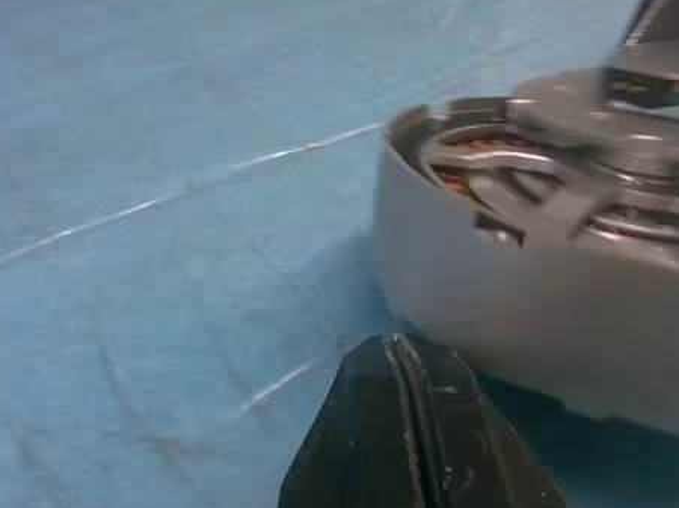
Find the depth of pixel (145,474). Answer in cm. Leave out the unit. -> 10.6
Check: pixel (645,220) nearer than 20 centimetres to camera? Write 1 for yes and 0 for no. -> 1
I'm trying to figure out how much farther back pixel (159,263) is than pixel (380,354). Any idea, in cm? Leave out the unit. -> 6.3
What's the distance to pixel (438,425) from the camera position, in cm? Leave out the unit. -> 6.9
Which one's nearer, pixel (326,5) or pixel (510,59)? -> pixel (510,59)
